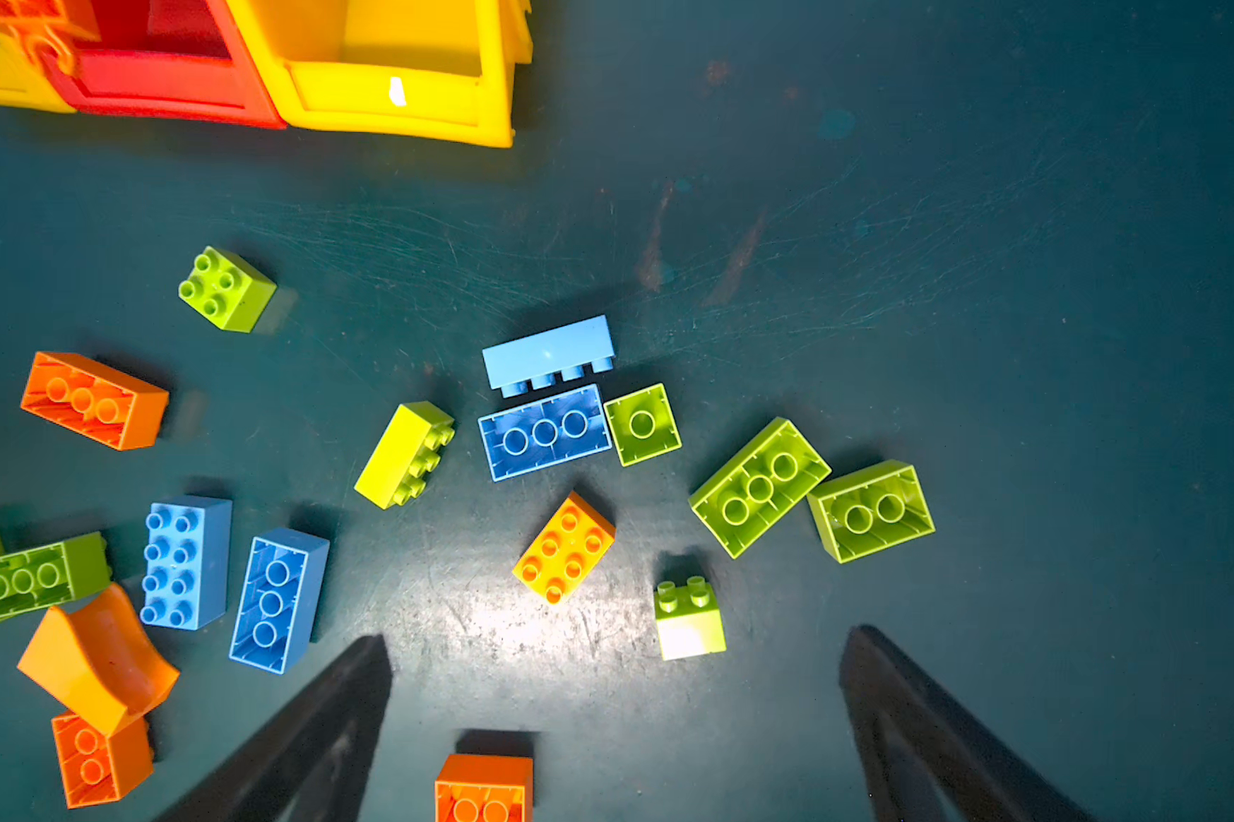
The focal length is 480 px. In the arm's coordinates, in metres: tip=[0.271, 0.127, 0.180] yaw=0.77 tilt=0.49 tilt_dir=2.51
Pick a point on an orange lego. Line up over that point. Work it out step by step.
Orange lego: at (103, 404)
Spot straight below the gripper: (618, 490)
Error right in the image ≈ -0.287 m
Error up in the image ≈ 0.044 m
Image right, in the arm's axes = (cos(yaw), sin(yaw)) = (cos(0.77), sin(0.77)) = (0.718, 0.696)
Image up, in the arm's axes = (-sin(yaw), cos(yaw)) = (-0.696, 0.718)
Move = error right * image right + error up * image up = -0.287 * (0.718, 0.696) + 0.044 * (-0.696, 0.718) = (-0.237, -0.168) m
New position = tip + move = (0.271, 0.127) + (-0.237, -0.168) = (0.034, -0.041) m
Distance to move = sqrt((-0.237)^2 + (-0.168)^2) = 0.291 m
Lined up to begin with (within 0.02 m)? 0.291 >= 0.02, so no
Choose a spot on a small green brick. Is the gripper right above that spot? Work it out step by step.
Small green brick: at (640, 415)
Spot straight below the gripper: (618, 490)
Error right in the image ≈ 0.011 m
Error up in the image ≈ 0.040 m
Image right, in the arm's axes = (cos(yaw), sin(yaw)) = (cos(0.77), sin(0.77)) = (0.718, 0.696)
Image up, in the arm's axes = (-sin(yaw), cos(yaw)) = (-0.696, 0.718)
Move = error right * image right + error up * image up = 0.011 * (0.718, 0.696) + 0.040 * (-0.696, 0.718) = (-0.020, 0.036) m
New position = tip + move = (0.271, 0.127) + (-0.020, 0.036) = (0.251, 0.163) m
Distance to move = sqrt((-0.020)^2 + 0.036^2) = 0.041 m
Lined up (within 0.02 m)? 0.041 >= 0.02, so no
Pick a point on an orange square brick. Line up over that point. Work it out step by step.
Orange square brick: at (484, 786)
Spot straight below the gripper: (618, 490)
Error right in the image ≈ -0.069 m
Error up in the image ≈ -0.140 m
Image right, in the arm's axes = (cos(yaw), sin(yaw)) = (cos(0.77), sin(0.77)) = (0.718, 0.696)
Image up, in the arm's axes = (-sin(yaw), cos(yaw)) = (-0.696, 0.718)
Move = error right * image right + error up * image up = -0.069 * (0.718, 0.696) + (-0.140) * (-0.696, 0.718) = (0.048, -0.149) m
New position = tip + move = (0.271, 0.127) + (0.048, -0.149) = (0.319, -0.022) m
Distance to move = sqrt(0.048^2 + (-0.149)^2) = 0.157 m
Lined up to begin with (within 0.02 m)? 0.157 >= 0.02, so no
